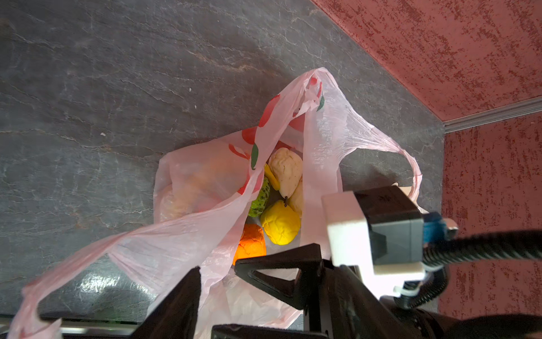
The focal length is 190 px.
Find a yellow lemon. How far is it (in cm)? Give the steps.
Pixel: (281, 222)
Opposite edges: (268, 236), (292, 209)
Size in the image = √((292 − 268)² + (236 − 209)²) = 36 px
Physical size ≈ 6.1 cm
Depth = focal length × physical size / size in the image = 190 × 6.1 / 36 = 32.2 cm
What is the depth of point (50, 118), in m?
0.251
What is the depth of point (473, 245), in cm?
8.7
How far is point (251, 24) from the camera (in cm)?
40.7
